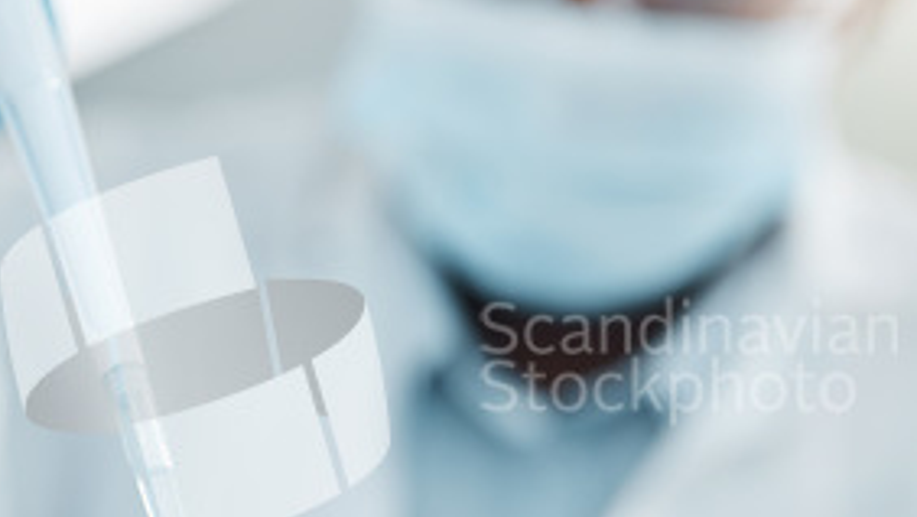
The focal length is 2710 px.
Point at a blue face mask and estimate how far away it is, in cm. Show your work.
Position in the image: (573, 131)
Opposite edges: (339, 99), (808, 164)
Size in the image = sqrt((808 - 339)^2 + (164 - 99)^2) = 473 px
Actual size ≈ 15.5 cm
Distance = focal length * actual size / size in the image = 2710 * 15.5 / 473 = 88.8 cm
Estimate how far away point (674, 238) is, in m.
0.893
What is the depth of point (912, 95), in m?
0.923
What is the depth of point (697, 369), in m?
0.888
